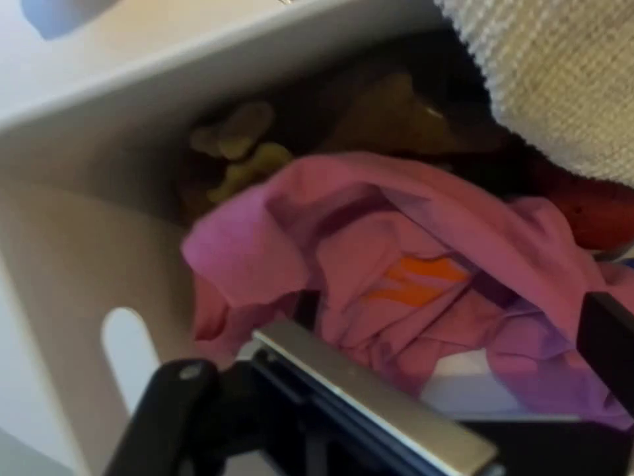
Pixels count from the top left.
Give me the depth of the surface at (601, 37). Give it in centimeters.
13.7 cm.
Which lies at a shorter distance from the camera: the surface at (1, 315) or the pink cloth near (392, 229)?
The pink cloth near (392, 229).
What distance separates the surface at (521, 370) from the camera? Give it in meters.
0.261 m.
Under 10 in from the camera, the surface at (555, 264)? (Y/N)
Y.
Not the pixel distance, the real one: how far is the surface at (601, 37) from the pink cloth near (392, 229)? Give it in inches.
4.7 in.
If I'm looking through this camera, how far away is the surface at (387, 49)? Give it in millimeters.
211 mm.
